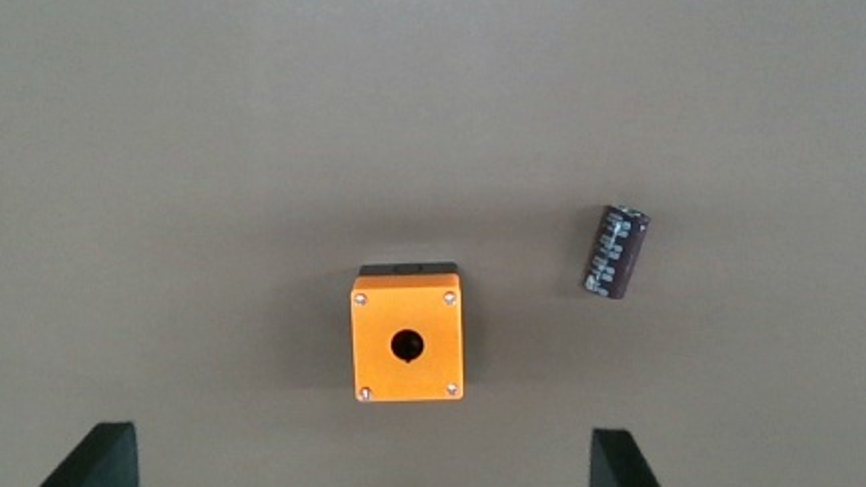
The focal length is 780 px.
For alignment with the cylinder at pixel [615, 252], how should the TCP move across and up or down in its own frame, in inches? Move the gripper 5.9 inches to the right and 1.7 inches down.
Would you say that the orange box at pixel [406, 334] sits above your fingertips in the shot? Yes.
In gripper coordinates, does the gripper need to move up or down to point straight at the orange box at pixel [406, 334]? Move down.
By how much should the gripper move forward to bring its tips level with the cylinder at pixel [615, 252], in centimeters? I'd say 37.0 centimeters.
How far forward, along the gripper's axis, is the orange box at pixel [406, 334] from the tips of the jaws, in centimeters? Approximately 34.7 centimeters.
